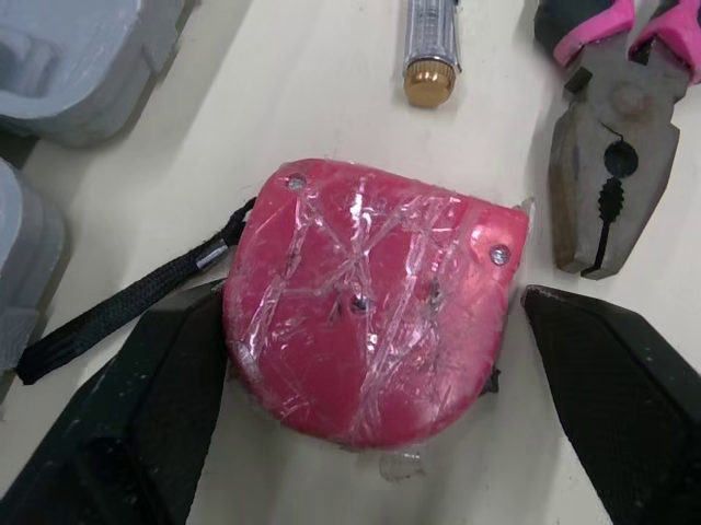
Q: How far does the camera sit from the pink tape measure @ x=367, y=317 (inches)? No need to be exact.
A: 3 inches from the camera.
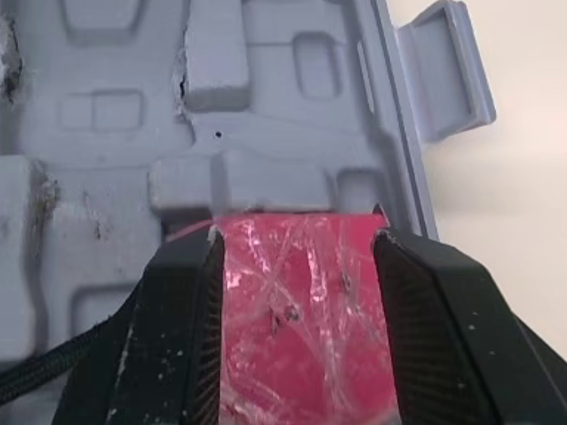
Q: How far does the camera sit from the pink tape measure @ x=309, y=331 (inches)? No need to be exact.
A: 5 inches from the camera.
